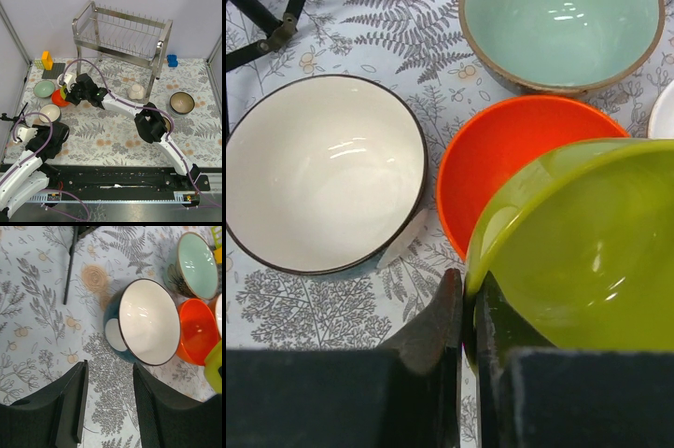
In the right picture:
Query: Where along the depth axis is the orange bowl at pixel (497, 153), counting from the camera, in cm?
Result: 24.4 cm.
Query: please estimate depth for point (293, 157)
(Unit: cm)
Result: 26.1 cm.
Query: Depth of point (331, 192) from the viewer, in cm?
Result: 27.8 cm.
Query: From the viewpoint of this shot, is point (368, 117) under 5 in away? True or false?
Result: False.
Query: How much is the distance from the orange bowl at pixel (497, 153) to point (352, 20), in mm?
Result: 177 mm.
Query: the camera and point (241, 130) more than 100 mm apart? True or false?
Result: True.
